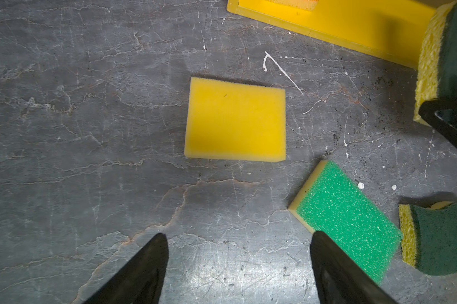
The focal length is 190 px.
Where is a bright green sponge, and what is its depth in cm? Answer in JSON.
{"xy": [347, 221], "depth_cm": 20.0}
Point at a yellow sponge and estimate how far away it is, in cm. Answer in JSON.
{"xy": [235, 119], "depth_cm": 18.2}
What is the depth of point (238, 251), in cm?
18.9
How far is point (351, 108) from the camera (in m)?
0.250
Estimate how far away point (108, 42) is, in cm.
19.8
